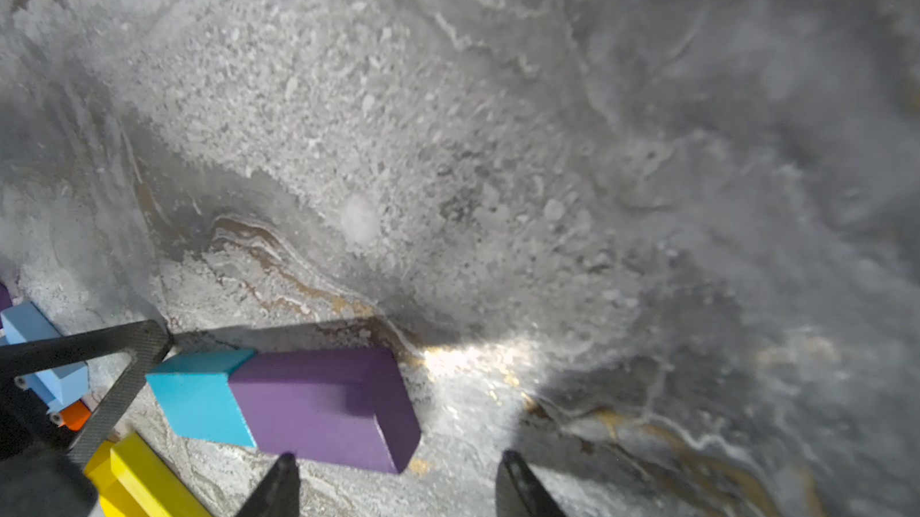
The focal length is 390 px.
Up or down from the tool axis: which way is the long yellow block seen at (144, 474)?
In the gripper's frame, the vertical direction toward the long yellow block seen at (144, 474) is down.
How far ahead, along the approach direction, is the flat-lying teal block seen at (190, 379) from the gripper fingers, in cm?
Measured along the approach axis, the fingertips are short of the flat-lying teal block seen at (190, 379) by 4.7 cm.
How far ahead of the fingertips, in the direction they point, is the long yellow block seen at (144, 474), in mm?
Along the gripper's pointing direction, the long yellow block seen at (144, 474) lies ahead of the fingertips by 84 mm.
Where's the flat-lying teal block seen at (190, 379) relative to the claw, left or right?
With respect to the fingers, the flat-lying teal block seen at (190, 379) is located on the left.
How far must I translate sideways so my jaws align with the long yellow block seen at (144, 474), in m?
The left-right offset of the long yellow block seen at (144, 474) with respect to the end effector is 0.151 m left.
